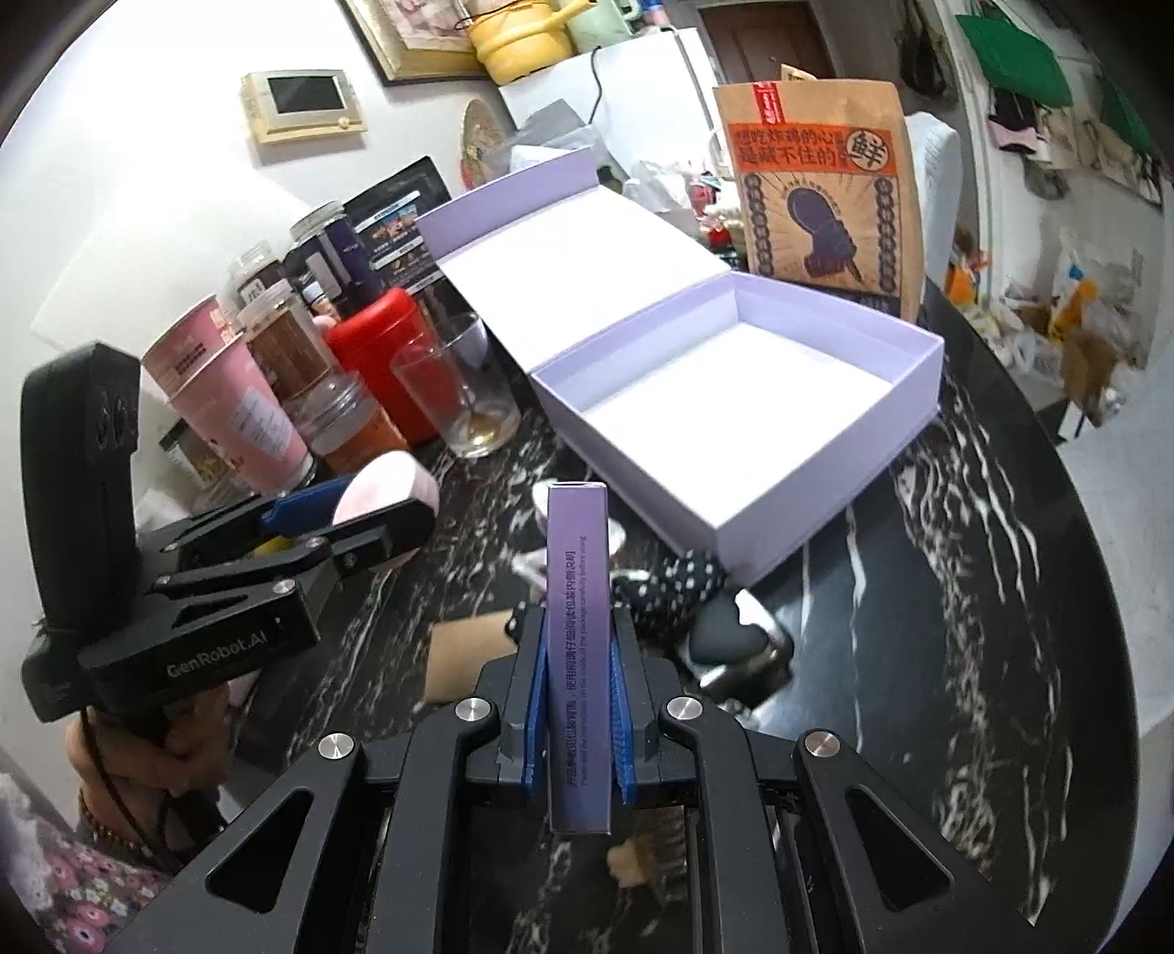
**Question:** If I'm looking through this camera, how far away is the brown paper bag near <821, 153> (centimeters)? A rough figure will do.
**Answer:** The camera is 23 centimeters from the brown paper bag near <821, 153>.

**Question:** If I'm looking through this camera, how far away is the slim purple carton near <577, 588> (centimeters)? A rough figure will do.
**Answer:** The camera is 10 centimeters from the slim purple carton near <577, 588>.

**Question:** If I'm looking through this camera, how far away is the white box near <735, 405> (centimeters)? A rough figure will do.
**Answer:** The camera is 32 centimeters from the white box near <735, 405>.

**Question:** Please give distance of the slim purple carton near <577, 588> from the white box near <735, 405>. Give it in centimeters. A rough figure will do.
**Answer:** 26 centimeters or so.

